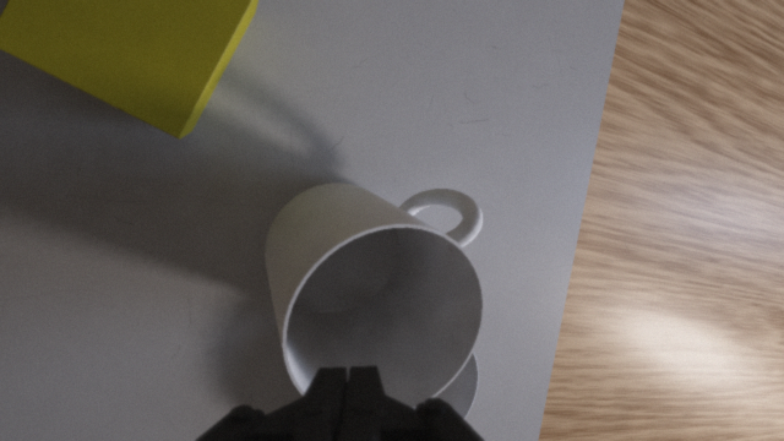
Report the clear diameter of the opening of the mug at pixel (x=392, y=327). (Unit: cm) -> 8.8 centimeters
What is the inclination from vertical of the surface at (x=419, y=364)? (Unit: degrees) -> 0 degrees
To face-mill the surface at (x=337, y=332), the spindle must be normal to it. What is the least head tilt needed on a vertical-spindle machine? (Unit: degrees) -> 89 degrees
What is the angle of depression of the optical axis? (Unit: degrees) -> 65 degrees
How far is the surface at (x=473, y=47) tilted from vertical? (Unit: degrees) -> 90 degrees
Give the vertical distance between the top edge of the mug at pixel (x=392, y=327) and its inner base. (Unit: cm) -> 10.3 centimeters
